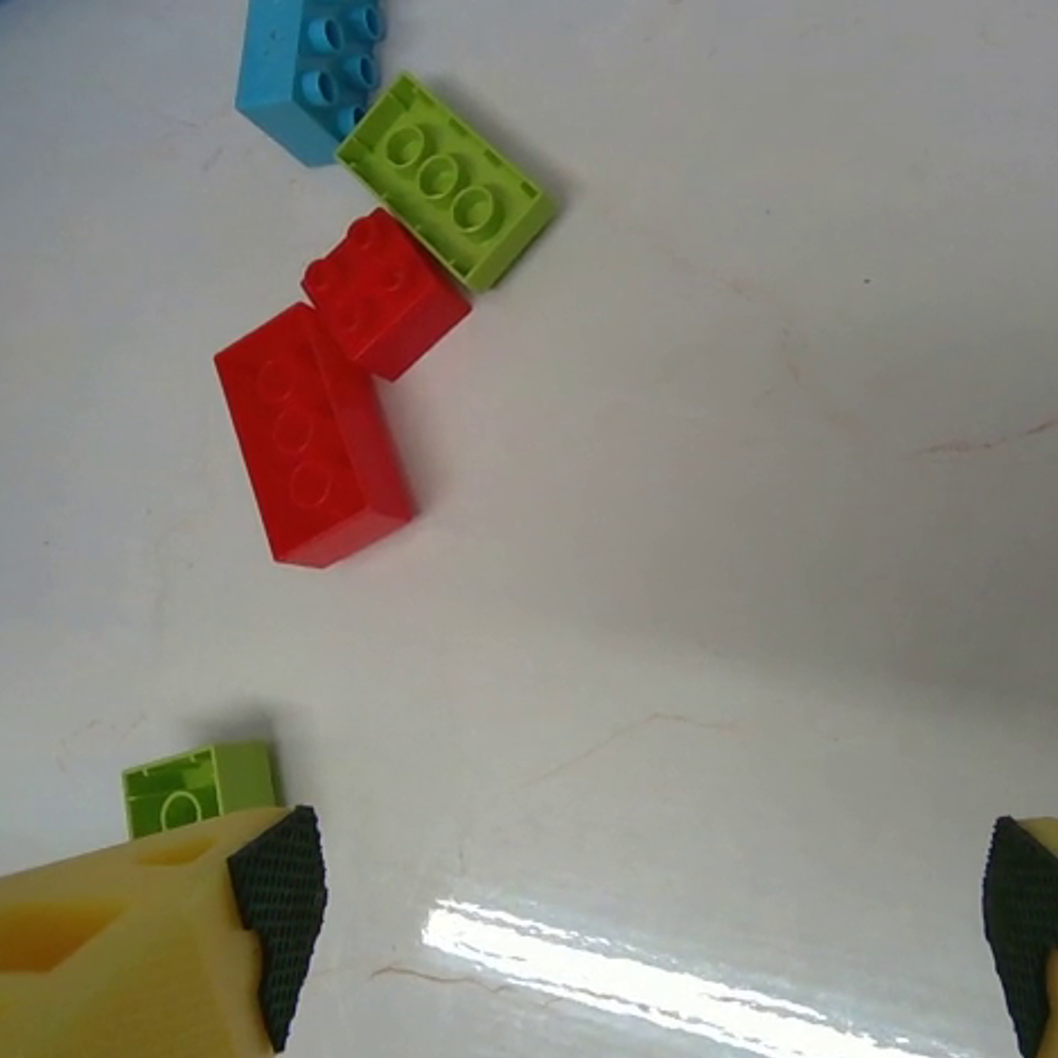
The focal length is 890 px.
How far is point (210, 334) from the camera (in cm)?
27.4
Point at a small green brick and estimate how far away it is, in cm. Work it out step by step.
Pixel: (470, 204)
Edge pixels: (406, 227), (481, 140)
Size in the image = √((481 − 406)² + (227 − 140)²) = 115 px
Real size ≈ 3.1 cm
Distance from the camera = focal length × real size / size in the image = 890 × 3.1 / 115 = 24.0 cm
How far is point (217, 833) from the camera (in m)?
0.08
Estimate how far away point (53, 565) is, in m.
0.28
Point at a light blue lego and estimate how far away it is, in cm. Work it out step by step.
Pixel: (310, 77)
Edge pixels: (240, 69), (374, 87)
Size in the image = √((374 − 240)² + (87 − 69)²) = 135 px
Real size ≈ 3.6 cm
Distance from the camera = focal length × real size / size in the image = 890 × 3.6 / 135 = 23.7 cm
